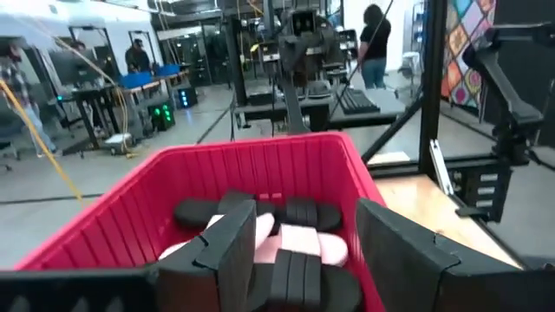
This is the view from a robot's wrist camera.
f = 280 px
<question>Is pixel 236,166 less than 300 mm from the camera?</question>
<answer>no</answer>
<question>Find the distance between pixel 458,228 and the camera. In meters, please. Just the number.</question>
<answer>0.589</answer>
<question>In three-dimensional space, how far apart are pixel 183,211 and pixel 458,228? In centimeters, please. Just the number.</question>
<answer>60.4</answer>
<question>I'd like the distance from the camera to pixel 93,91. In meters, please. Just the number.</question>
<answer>3.820</answer>
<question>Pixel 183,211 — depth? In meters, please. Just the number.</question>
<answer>0.647</answer>
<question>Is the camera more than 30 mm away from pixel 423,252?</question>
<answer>yes</answer>
